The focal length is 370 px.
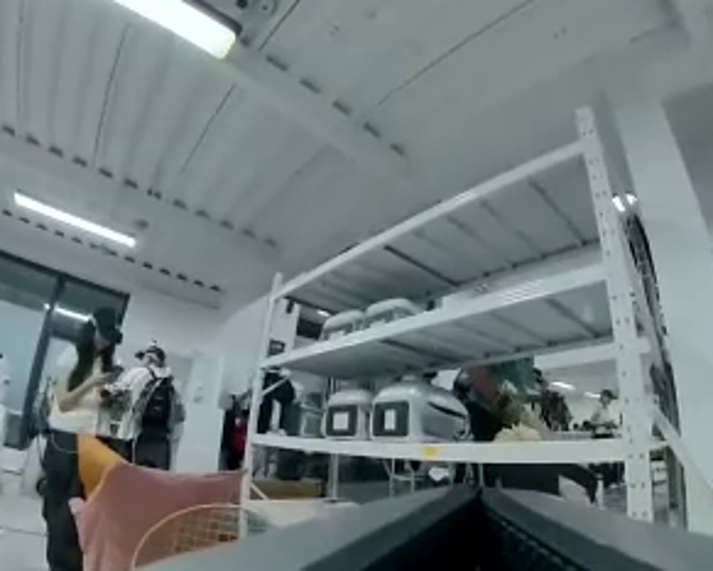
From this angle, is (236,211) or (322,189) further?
(236,211)

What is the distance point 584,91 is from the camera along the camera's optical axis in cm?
168.2

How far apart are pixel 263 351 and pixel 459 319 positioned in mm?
1437

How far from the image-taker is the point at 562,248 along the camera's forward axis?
1.41 m

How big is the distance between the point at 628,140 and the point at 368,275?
4.500 feet

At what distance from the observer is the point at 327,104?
216.4 cm

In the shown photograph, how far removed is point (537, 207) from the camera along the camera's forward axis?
1.18 metres

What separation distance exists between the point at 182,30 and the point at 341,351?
1.55 m

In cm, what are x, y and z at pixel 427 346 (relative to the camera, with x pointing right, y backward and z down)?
(28.2, -147.3, 25.0)

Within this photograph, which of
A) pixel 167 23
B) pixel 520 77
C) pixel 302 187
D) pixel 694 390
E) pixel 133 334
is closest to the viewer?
pixel 694 390

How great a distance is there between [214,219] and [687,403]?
3842mm

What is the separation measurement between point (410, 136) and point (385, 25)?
2.522 feet

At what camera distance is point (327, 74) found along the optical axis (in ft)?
6.56

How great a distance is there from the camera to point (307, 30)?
1.75 metres

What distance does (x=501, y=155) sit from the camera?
7.564ft

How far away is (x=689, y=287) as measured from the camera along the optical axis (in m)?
0.86

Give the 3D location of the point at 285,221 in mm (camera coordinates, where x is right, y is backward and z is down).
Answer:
(-672, -3560, -594)

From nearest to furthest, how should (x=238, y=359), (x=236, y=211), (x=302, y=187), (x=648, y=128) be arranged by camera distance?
1. (x=648, y=128)
2. (x=302, y=187)
3. (x=236, y=211)
4. (x=238, y=359)

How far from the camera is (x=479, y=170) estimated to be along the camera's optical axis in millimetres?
2491

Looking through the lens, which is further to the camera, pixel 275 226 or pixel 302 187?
pixel 275 226

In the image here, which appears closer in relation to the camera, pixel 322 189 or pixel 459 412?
pixel 459 412

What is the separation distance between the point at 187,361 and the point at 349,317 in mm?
3821

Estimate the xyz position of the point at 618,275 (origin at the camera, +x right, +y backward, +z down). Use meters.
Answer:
(0.580, -0.689, -0.030)
